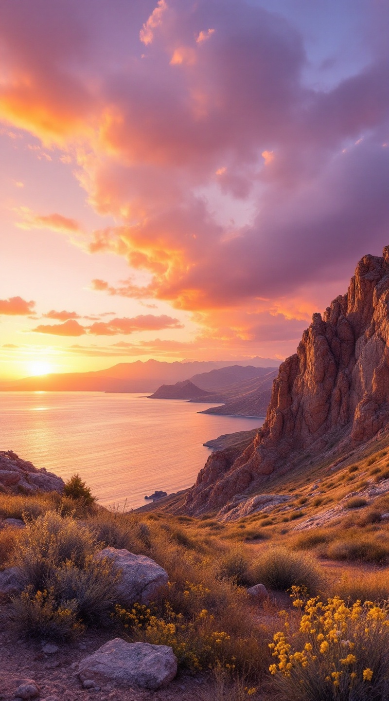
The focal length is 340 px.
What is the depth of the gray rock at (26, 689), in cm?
352.7
